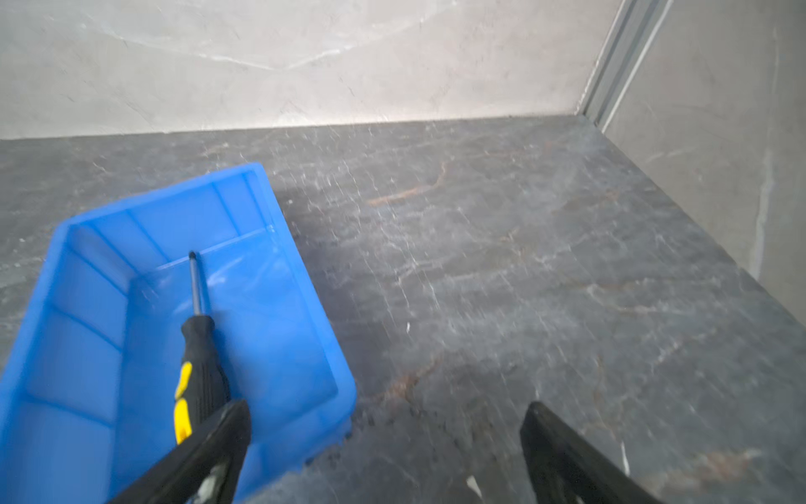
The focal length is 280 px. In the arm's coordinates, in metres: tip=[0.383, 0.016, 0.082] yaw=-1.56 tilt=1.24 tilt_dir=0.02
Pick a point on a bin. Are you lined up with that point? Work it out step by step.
Bin: pixel (79, 340)
Going straight down, the gripper lands at: (389, 458)
Offset right in the picture ≈ -0.169 m
Offset up in the picture ≈ 0.048 m
Picture right, in the arm's axes = (cos(yaw), sin(yaw)) = (cos(-1.56), sin(-1.56)) = (0.011, -1.000)
Picture up, in the arm's axes = (-sin(yaw), cos(yaw)) = (1.000, 0.011)
Move = offset right × picture right + offset up × picture up = -0.169 × (0.011, -1.000) + 0.048 × (1.000, 0.011) = (0.046, 0.170) m
Goal = tip + move = (0.383, 0.016) + (0.046, 0.170) = (0.429, 0.186) m
Distance to move = √(0.046² + 0.170²) = 0.176 m
Lined up (within 0.02 m)? 0.176 ≥ 0.02, so no
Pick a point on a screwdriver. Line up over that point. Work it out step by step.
Screwdriver: pixel (202, 349)
Going straight down, the gripper lands at: (389, 458)
Offset right in the picture ≈ -0.108 m
Offset up in the picture ≈ 0.049 m
Picture right, in the arm's axes = (cos(yaw), sin(yaw)) = (cos(-1.56), sin(-1.56)) = (0.011, -1.000)
Picture up, in the arm's axes = (-sin(yaw), cos(yaw)) = (1.000, 0.011)
Move = offset right × picture right + offset up × picture up = -0.108 × (0.011, -1.000) + 0.049 × (1.000, 0.011) = (0.048, 0.109) m
Goal = tip + move = (0.383, 0.016) + (0.048, 0.109) = (0.431, 0.125) m
Distance to move = √(0.048² + 0.109²) = 0.119 m
Lined up already (within 0.02 m)? 0.119 ≥ 0.02, so no
